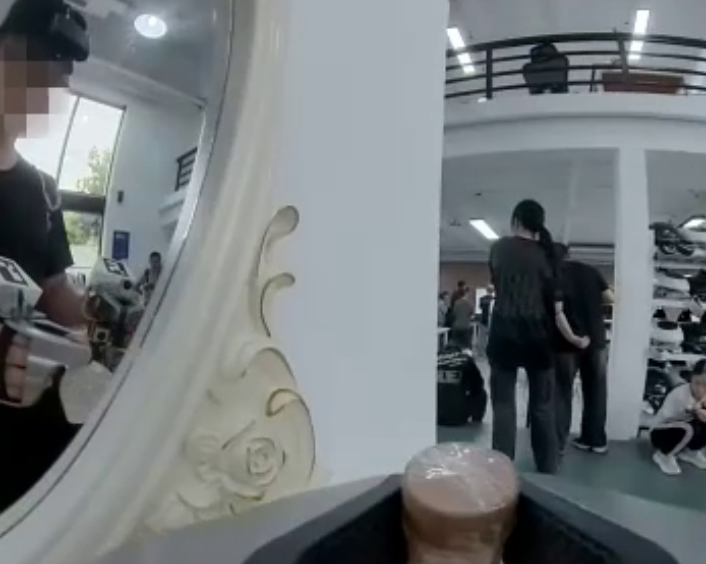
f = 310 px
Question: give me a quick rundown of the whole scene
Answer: An oval mirror with a carved frame fills the left side, reflecting a person in dark clothes holding some equipment. On the right is a large indoor space with people standing, someone crouching by loaded shelves, and a railed balcony above. A rounded, plastic-wrapped object sits between dark gripper parts at the bottom.

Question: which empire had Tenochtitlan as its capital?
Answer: The Aztec Empire

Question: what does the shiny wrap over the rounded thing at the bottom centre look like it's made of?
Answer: Clear plastic film

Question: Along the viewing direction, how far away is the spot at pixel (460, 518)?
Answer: 71 mm

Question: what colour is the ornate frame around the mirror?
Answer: Cream / off-white

